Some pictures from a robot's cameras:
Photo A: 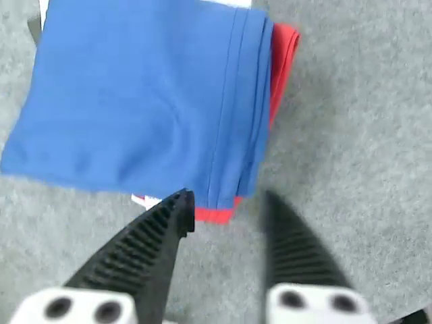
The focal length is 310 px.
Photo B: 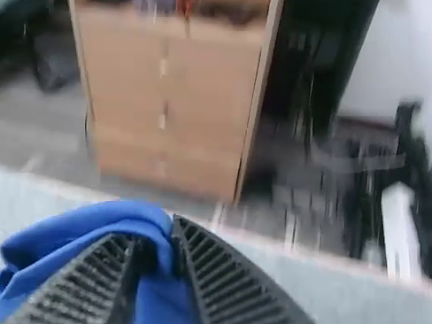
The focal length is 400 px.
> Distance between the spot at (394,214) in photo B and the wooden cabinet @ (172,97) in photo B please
73.0 centimeters
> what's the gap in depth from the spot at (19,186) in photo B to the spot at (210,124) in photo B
85.3 centimeters
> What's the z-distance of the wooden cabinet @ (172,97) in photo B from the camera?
122.1 centimeters
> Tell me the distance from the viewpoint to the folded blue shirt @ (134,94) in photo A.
19.8 centimeters
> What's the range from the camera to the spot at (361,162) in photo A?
29.5 centimeters
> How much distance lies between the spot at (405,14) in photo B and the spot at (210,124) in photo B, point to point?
76.0 centimeters
